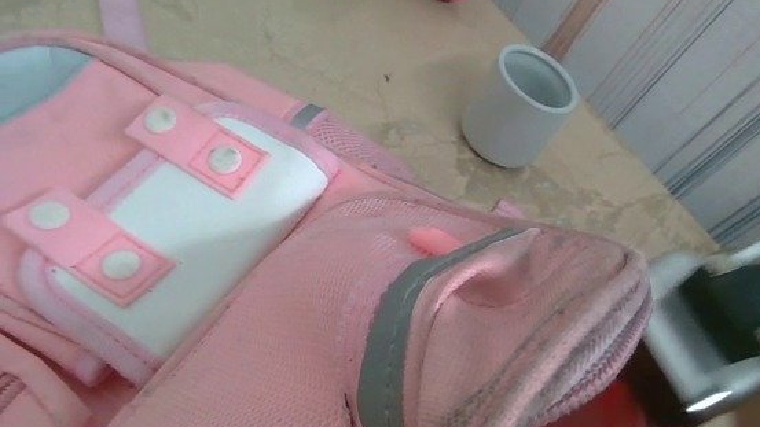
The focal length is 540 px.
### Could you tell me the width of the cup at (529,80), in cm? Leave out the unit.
7.1

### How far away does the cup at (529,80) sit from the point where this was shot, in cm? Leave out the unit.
45.3

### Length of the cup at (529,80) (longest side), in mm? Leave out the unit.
102

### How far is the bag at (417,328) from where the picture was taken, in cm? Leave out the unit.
10.4

